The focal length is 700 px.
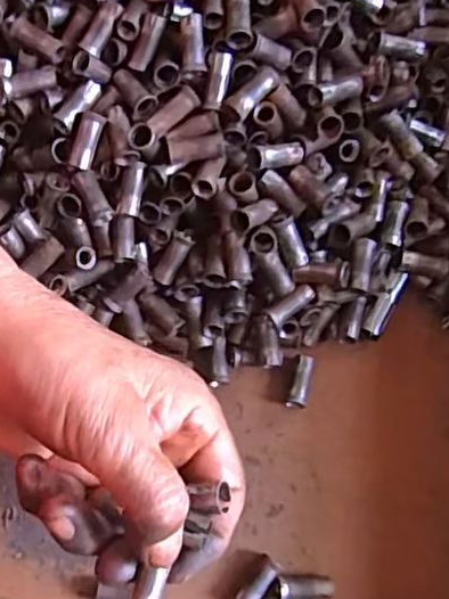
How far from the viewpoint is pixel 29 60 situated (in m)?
0.309

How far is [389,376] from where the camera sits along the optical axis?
361 millimetres

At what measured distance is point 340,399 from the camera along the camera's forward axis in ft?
1.162

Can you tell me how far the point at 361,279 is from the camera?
328 millimetres

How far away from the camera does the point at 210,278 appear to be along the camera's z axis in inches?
12.64

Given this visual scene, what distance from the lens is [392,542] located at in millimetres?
338

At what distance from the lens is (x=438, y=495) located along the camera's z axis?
34.8cm

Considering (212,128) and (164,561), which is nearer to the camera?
(164,561)

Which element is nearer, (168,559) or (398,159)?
(168,559)

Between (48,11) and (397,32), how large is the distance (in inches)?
6.59

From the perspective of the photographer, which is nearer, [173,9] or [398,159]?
[173,9]

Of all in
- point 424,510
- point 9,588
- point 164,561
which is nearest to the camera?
point 164,561

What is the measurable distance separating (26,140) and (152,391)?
5.85 inches

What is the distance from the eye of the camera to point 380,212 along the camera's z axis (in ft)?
1.148

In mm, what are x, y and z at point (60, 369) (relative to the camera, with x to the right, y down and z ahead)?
(-53, 23, 222)

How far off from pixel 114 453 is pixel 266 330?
133 millimetres

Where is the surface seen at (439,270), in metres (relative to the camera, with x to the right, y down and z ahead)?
(0.105, -0.014, 0.362)

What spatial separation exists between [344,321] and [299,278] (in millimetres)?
33

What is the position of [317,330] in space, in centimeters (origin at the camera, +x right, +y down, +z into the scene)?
(4.5, 1.5, 34.9)

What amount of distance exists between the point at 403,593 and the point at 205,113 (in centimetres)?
23.8

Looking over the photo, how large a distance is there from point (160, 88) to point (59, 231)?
0.080 metres

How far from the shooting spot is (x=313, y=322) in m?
0.344

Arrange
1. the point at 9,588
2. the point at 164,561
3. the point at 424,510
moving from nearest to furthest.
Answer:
the point at 164,561
the point at 9,588
the point at 424,510
